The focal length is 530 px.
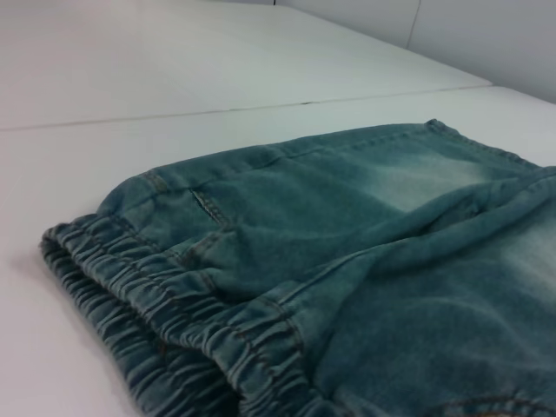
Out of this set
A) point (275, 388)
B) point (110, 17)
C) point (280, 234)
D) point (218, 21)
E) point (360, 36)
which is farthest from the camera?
point (360, 36)

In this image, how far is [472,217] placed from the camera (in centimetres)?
42.7

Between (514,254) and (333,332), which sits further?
(514,254)

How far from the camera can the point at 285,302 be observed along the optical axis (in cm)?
28.8

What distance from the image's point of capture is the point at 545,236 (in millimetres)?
435

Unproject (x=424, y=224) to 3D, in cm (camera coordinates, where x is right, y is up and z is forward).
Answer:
(11.7, -1.0, 40.9)

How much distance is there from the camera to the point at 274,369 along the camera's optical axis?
24.7cm

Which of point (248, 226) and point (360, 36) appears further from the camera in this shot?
point (360, 36)

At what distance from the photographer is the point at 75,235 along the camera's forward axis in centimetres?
30.9

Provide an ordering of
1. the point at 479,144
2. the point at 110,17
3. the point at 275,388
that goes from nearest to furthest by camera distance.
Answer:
the point at 275,388, the point at 479,144, the point at 110,17

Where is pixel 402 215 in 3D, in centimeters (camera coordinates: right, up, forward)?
(10.3, -0.4, 41.7)

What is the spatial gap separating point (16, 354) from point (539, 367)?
269 mm

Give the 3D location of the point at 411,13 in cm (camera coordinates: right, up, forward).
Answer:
(28.8, 41.1, 110.7)

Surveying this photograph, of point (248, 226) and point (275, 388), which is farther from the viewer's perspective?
point (248, 226)

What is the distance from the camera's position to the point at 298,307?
0.29 m

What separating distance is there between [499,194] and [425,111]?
0.29m

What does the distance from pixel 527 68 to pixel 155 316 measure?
3.030ft

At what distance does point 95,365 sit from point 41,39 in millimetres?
576

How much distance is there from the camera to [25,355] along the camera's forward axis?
0.25 metres

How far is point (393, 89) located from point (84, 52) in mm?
438

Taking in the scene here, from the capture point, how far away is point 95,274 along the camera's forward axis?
286mm

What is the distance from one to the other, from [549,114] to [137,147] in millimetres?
670

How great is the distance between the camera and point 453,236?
38.9 cm
